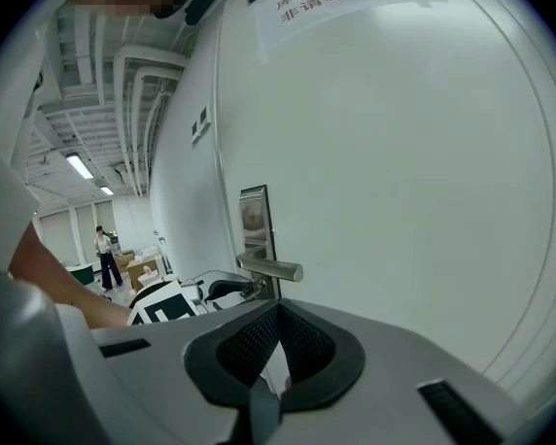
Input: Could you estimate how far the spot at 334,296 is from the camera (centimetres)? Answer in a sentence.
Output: The estimated depth of the spot at 334,296 from the camera is 20.6 centimetres.
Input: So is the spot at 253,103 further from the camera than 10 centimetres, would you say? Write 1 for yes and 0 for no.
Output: 1
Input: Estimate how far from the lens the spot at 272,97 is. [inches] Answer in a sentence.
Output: The distance between the lens and the spot at 272,97 is 8.2 inches.
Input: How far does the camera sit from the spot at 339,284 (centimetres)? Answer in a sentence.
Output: From where the picture was taken, the spot at 339,284 is about 19.8 centimetres away.
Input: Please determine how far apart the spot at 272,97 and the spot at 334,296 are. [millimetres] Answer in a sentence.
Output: The straight-line distance between the spot at 272,97 and the spot at 334,296 is 346 millimetres.
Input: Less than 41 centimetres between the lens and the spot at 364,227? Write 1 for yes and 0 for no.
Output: 1
